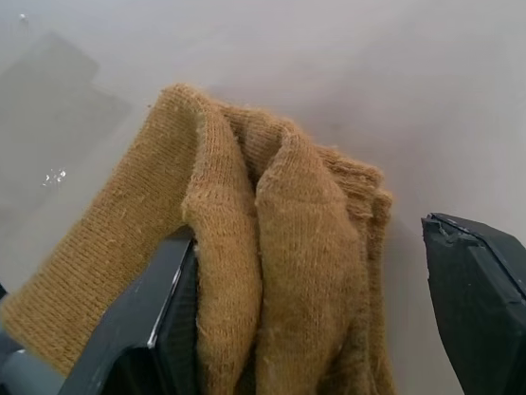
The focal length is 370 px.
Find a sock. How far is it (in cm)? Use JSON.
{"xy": [265, 275], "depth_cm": 7.9}
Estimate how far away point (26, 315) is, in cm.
9.2
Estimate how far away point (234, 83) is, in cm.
13.2
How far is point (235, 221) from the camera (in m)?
0.082
